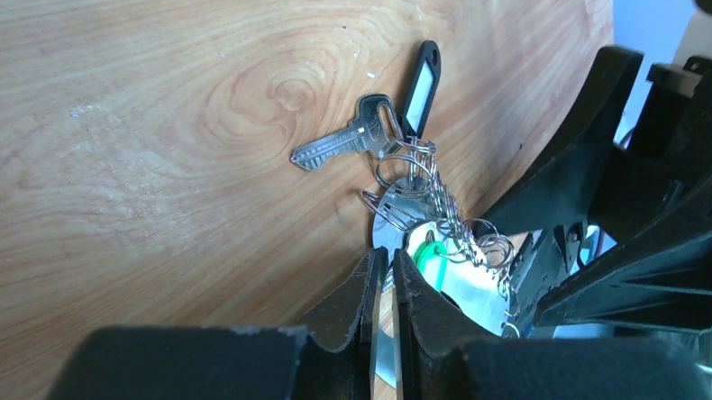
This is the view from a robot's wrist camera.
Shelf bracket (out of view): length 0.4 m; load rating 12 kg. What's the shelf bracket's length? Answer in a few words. 0.4 m
How far must the end effector move forward until its tips are level with the black tag @ (419, 77)? 6.9 centimeters.
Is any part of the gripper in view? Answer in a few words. Yes, it is.
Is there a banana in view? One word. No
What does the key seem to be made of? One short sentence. It seems to be made of metal.
